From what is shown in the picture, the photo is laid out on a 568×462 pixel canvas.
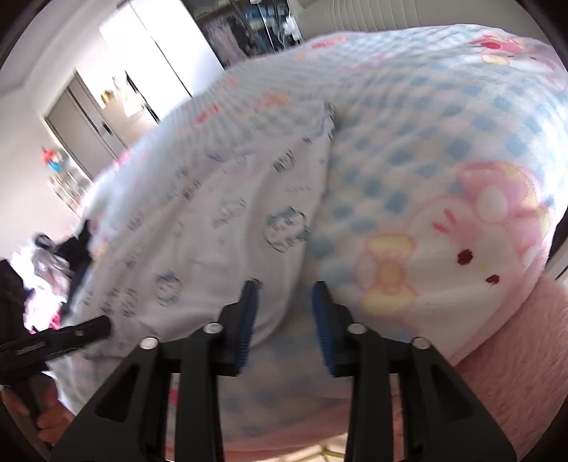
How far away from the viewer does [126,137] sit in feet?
5.718

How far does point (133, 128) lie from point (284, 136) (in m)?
2.297

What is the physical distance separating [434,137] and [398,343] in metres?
0.133

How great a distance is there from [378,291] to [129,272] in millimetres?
292

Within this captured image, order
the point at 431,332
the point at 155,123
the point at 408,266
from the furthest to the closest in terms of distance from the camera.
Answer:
the point at 155,123
the point at 408,266
the point at 431,332

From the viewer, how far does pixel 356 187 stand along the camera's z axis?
0.154 meters

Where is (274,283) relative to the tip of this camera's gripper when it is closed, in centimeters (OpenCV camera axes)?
(-0.7, -0.3, 1.1)

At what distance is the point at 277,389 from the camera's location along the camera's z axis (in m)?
0.106

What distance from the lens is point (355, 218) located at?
0.459ft

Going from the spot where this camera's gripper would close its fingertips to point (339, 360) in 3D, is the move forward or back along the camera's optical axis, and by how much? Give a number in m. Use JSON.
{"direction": "back", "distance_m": 0.064}

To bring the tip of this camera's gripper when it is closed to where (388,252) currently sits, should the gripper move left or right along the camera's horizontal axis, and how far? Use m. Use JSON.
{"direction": "right", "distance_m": 0.058}

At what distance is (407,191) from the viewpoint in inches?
4.69

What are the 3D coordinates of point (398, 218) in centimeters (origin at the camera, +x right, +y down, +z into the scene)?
(6.9, -0.8, 11.6)

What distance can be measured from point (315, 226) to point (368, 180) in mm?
52

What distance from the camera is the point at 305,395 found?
9.8 centimetres

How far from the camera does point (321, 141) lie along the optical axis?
8.47 inches

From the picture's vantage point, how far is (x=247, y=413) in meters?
0.106

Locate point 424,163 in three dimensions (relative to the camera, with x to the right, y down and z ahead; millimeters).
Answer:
(93, -45, 116)

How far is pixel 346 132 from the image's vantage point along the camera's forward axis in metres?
0.203

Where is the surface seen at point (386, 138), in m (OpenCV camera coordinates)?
(0.085, -0.077, 0.154)

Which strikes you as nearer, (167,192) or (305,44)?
(167,192)

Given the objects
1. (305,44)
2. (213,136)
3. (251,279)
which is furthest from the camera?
(305,44)

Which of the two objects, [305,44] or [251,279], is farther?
[305,44]

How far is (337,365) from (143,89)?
237.3 cm

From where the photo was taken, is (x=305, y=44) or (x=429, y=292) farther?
(x=305, y=44)

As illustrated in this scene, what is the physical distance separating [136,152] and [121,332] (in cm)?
108.6

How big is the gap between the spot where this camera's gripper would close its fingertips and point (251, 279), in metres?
0.029
